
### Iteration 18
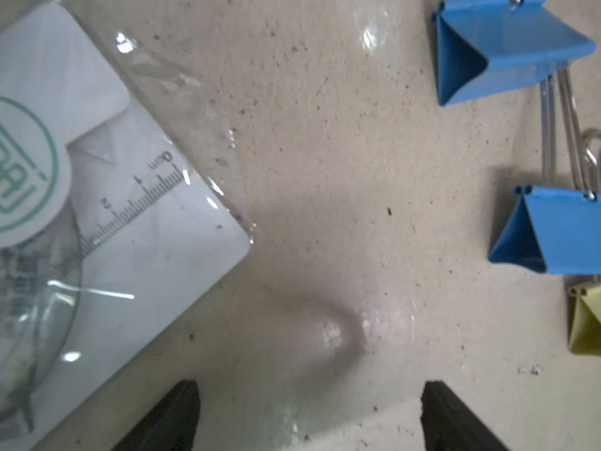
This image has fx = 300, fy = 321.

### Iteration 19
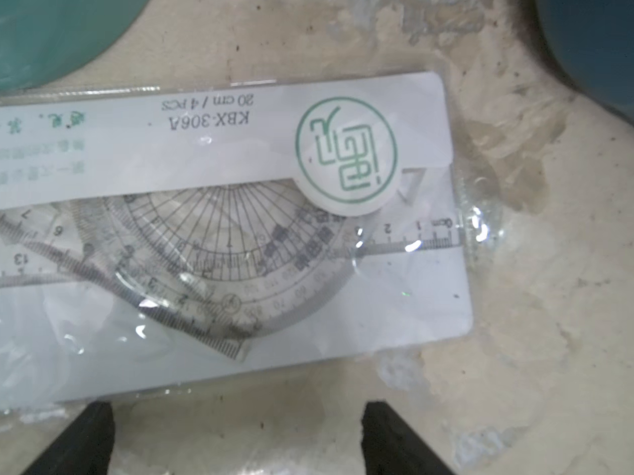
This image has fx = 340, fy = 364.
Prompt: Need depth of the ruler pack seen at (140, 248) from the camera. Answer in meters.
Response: The ruler pack seen at (140, 248) sits about 0.086 metres away.


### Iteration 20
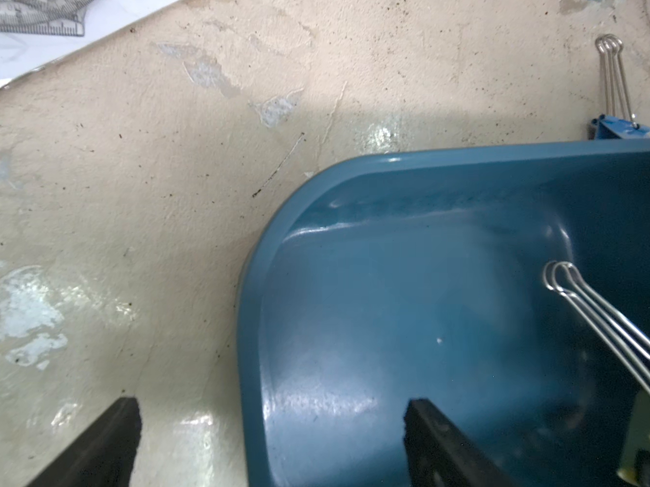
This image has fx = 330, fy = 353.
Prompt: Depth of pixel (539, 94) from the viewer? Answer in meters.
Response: The depth is 0.229 metres.


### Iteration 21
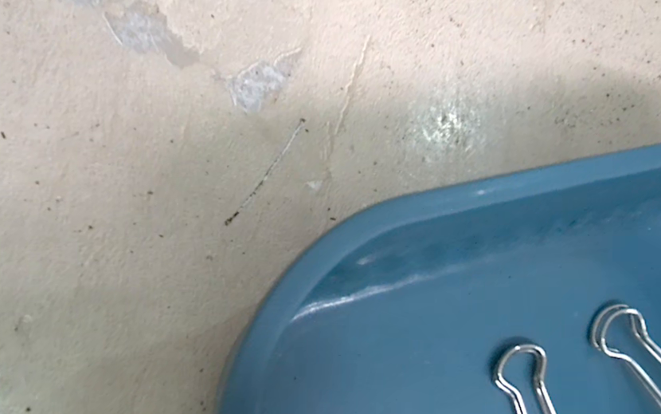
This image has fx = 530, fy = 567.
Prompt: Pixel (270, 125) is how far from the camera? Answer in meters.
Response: Roughly 0.163 metres from the viewpoint.

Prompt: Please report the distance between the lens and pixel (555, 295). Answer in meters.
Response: About 0.187 metres from the camera.

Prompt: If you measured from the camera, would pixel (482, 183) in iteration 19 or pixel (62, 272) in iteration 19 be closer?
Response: That's pixel (62, 272) in iteration 19.

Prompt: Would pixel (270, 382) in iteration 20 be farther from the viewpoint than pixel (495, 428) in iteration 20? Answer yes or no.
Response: No.

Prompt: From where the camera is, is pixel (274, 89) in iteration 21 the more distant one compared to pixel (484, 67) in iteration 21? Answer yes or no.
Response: No.

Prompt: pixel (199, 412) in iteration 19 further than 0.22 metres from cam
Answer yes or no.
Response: No.

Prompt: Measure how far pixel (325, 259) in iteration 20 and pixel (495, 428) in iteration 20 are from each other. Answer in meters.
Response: Around 0.130 metres.

